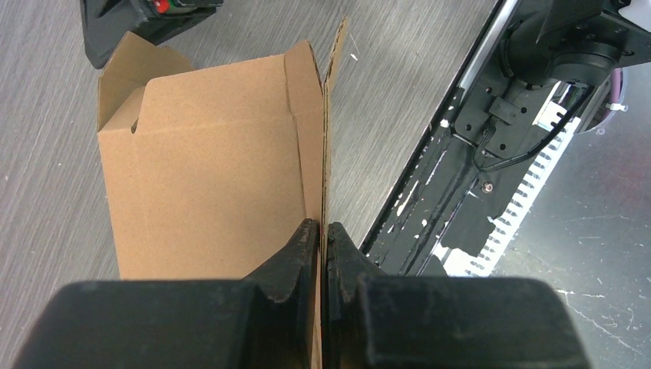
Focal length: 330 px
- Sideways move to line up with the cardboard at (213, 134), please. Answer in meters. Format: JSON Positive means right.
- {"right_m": -0.050}
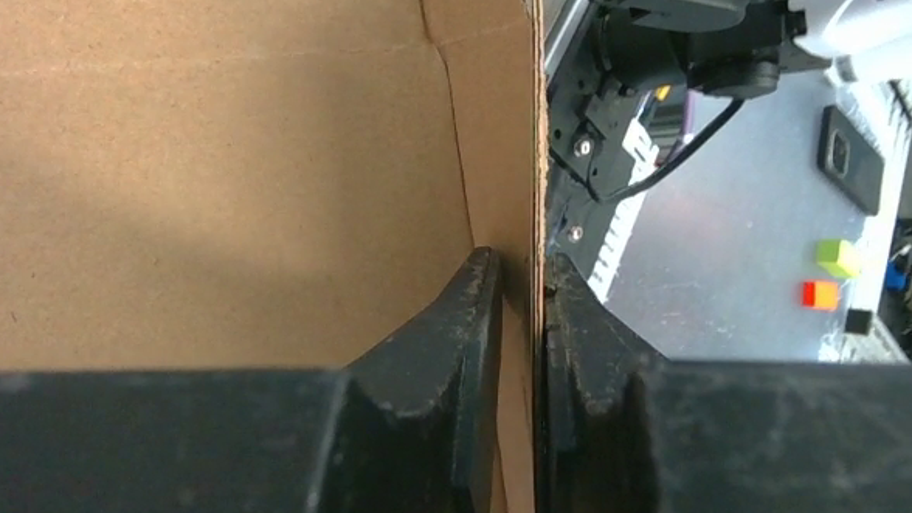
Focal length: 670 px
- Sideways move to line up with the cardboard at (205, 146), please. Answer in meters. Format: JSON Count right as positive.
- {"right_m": -0.058}
